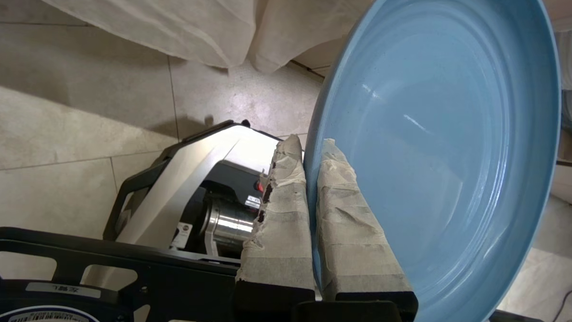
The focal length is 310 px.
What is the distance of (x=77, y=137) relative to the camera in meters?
0.765

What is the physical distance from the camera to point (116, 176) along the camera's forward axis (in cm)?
82.1

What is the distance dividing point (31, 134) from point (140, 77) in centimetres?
28.4

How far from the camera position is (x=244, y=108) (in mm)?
944

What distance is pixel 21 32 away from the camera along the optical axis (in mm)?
682

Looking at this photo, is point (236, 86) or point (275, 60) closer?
point (275, 60)

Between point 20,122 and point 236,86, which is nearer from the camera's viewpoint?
point 20,122

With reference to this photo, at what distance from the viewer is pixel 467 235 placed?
0.196 meters

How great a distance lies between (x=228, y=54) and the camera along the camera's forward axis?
62.9cm

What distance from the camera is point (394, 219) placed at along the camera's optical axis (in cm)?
17.6

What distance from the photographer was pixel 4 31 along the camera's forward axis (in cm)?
67.0

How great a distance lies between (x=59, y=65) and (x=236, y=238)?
23.15 inches

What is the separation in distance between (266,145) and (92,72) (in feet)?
1.526

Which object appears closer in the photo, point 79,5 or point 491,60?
point 491,60

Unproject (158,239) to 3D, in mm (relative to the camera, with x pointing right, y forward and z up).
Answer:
(-276, 660, -169)

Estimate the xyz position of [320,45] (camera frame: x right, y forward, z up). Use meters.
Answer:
(0.081, 0.740, 0.272)

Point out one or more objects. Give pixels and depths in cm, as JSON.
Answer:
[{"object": "plate", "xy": [434, 148], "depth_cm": 18.2}]

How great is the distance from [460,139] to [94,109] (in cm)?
83.4
